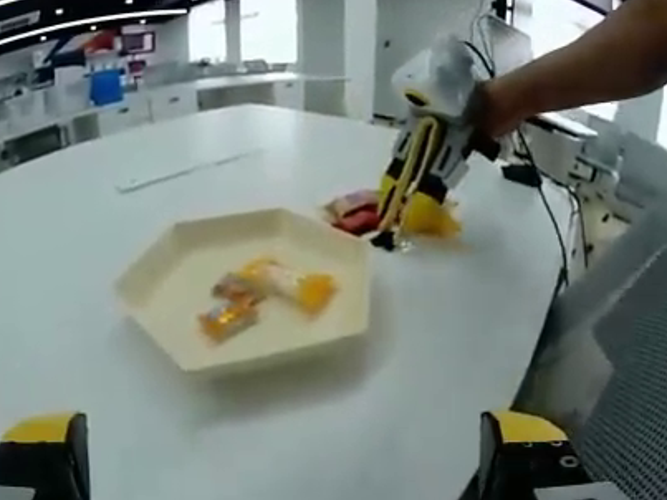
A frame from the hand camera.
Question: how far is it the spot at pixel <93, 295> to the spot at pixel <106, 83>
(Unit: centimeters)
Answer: 245.8cm

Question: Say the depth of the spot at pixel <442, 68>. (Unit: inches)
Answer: 11.0in

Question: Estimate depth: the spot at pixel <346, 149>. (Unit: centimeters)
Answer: 72.5cm

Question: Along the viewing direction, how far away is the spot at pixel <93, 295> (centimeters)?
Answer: 27.3cm

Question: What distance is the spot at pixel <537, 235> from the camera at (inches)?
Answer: 17.7in

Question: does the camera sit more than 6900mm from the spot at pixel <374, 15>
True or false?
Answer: False

